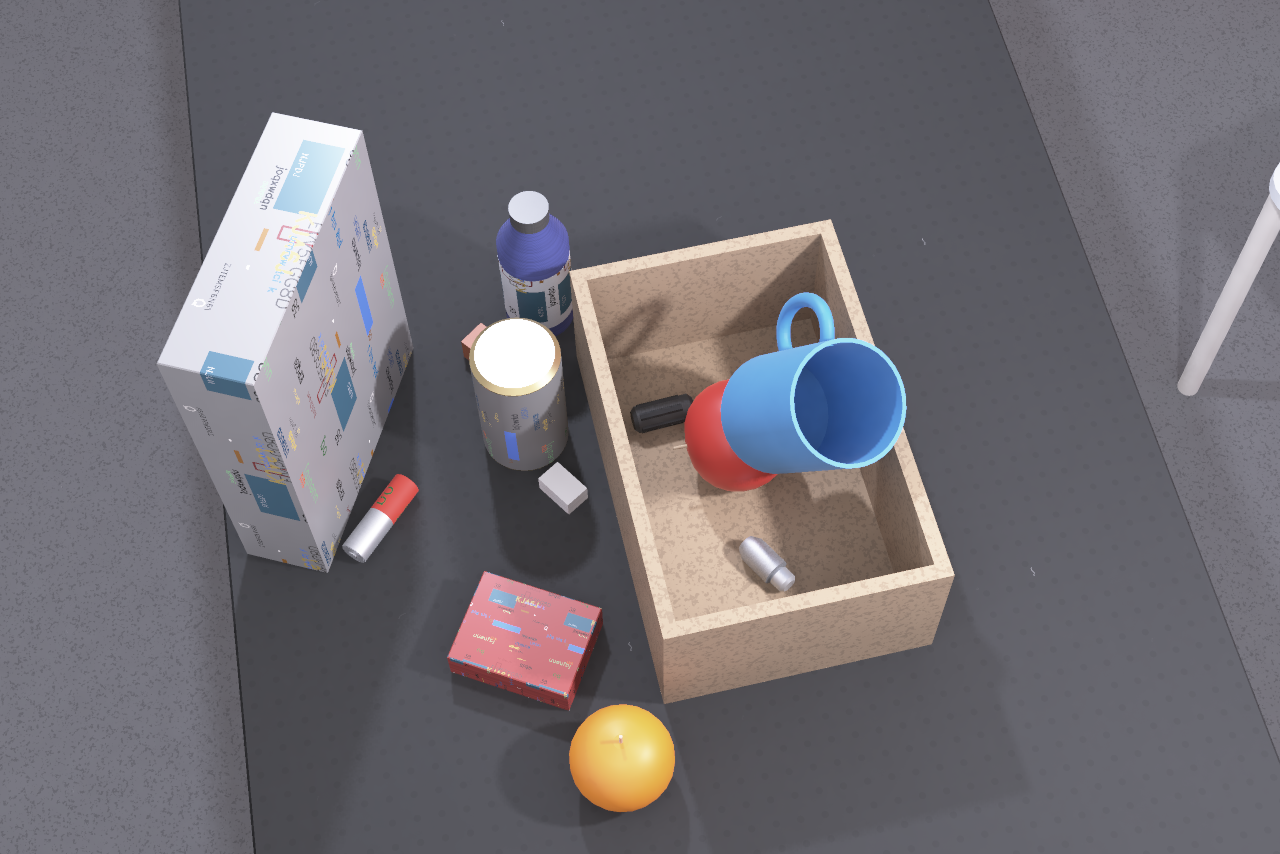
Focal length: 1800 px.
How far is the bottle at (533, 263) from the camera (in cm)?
136.9
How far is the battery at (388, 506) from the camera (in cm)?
136.9
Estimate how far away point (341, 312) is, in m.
1.235
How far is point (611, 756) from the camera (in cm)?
119.8
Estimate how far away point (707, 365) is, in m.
1.419
